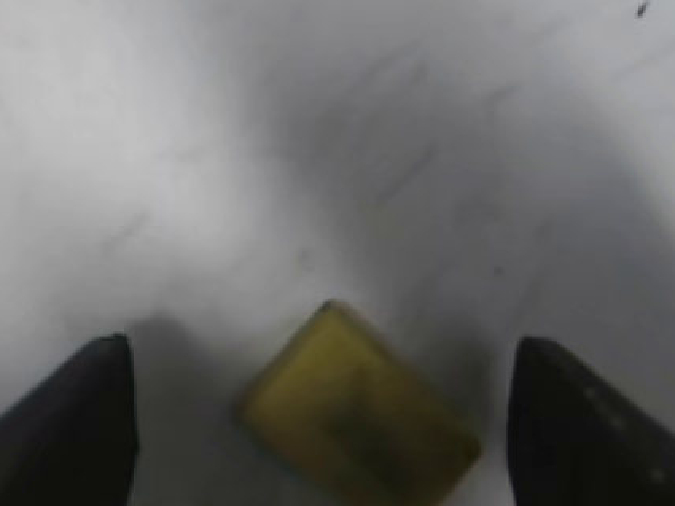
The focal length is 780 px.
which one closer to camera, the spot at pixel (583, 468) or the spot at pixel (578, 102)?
spot at pixel (583, 468)

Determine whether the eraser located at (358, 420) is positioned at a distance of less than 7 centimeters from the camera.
Nope

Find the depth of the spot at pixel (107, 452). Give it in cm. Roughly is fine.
11

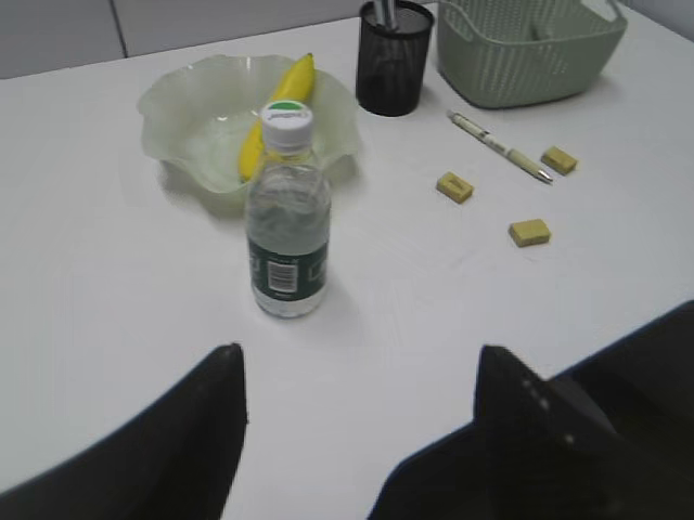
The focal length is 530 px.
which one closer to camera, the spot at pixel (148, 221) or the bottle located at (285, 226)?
bottle located at (285, 226)

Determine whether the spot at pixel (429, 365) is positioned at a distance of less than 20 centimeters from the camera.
Nope

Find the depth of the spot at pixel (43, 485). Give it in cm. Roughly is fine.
7

